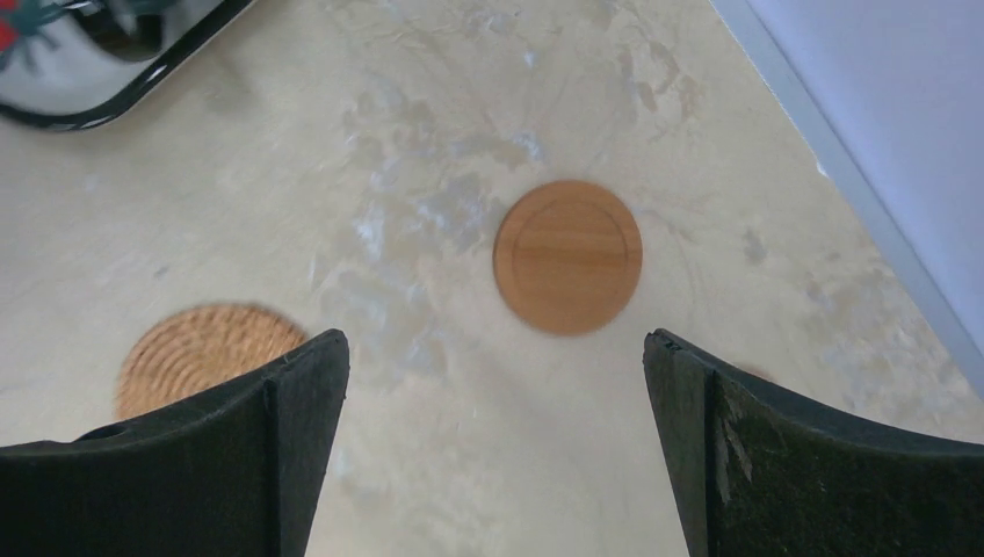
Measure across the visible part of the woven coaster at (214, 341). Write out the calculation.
Real span ≈ 8.8 cm
Edges: (118, 381), (280, 315)
Span in the image = √((280 − 118)² + (381 − 315)²) = 175 px
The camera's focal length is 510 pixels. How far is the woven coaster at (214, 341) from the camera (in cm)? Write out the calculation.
Depth = focal length × real span / span in the image = 510 × 8.8 / 175 = 25.6 cm
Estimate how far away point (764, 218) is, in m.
0.320
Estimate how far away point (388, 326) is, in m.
0.286
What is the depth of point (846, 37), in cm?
28.9
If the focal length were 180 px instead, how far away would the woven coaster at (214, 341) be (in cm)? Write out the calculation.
Depth = focal length × real span / span in the image = 180 × 8.8 / 175 = 9.1 cm
